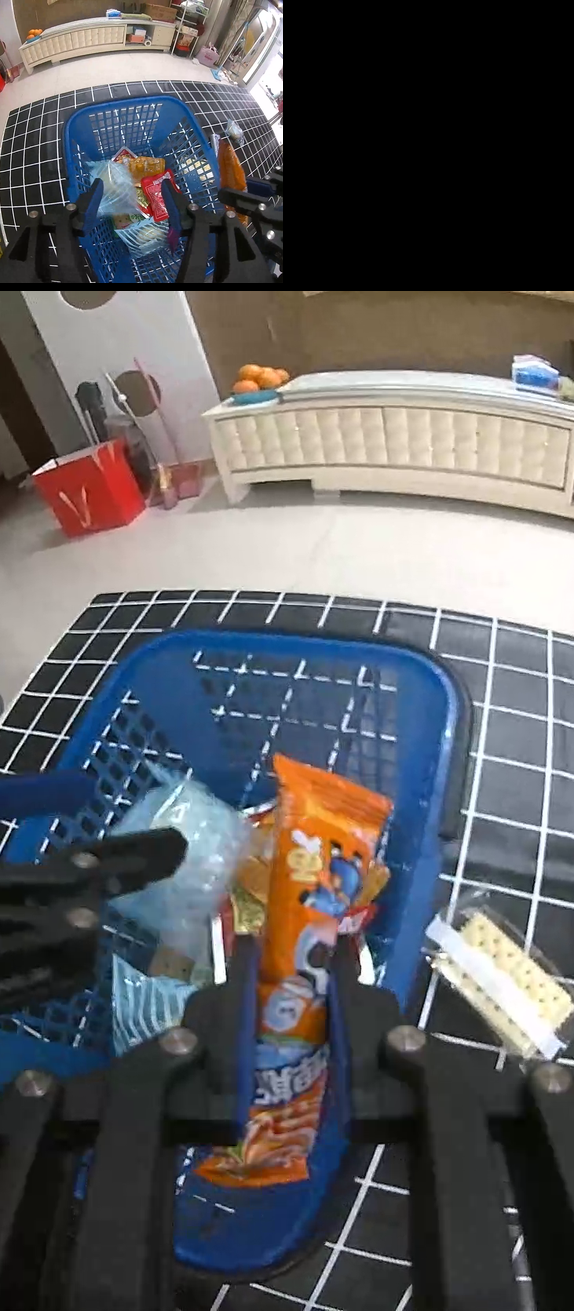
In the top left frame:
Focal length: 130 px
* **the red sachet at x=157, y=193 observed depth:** 21.1 cm
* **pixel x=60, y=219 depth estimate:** 5.6 cm
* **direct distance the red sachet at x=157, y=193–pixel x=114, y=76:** 110.6 cm
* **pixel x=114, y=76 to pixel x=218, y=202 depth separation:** 91.6 cm
